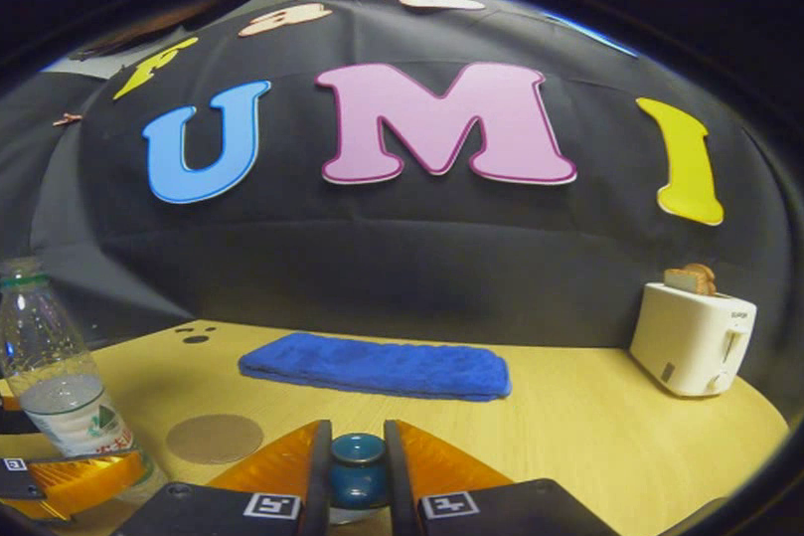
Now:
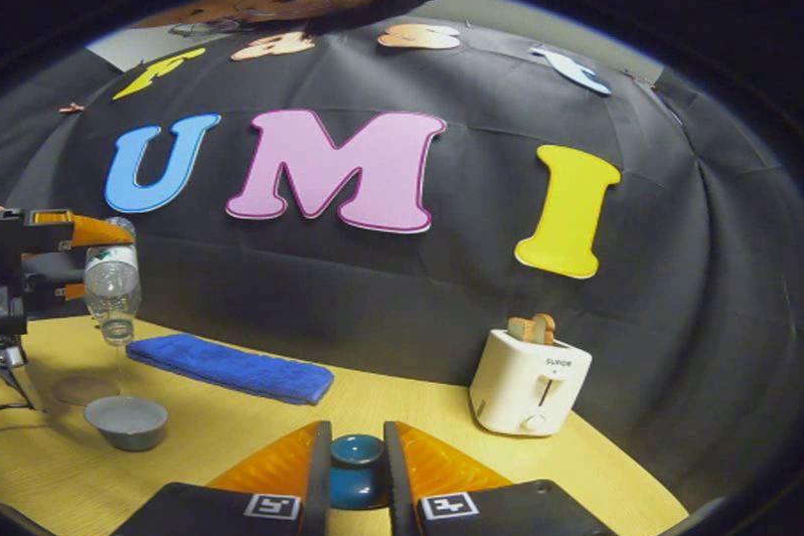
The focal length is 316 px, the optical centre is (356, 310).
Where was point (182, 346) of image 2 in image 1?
[307, 350]
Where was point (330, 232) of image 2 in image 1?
[464, 189]
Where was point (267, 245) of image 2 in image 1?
[389, 212]
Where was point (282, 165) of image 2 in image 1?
[381, 119]
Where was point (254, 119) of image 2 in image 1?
[319, 78]
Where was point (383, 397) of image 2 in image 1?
[562, 375]
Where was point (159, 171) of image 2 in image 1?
[215, 150]
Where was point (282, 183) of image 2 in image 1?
[389, 139]
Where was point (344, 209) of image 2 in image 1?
[477, 161]
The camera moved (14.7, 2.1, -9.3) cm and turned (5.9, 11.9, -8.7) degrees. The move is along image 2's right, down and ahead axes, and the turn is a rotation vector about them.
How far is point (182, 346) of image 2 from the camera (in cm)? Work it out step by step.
In image 1: (307, 350)
Lens distortion: too large to triangulate
Depth by eye ≈ 54.2 cm
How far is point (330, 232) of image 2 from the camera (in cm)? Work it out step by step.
In image 1: (464, 189)
Lens distortion: too large to triangulate
Depth by eye ≈ 56.9 cm
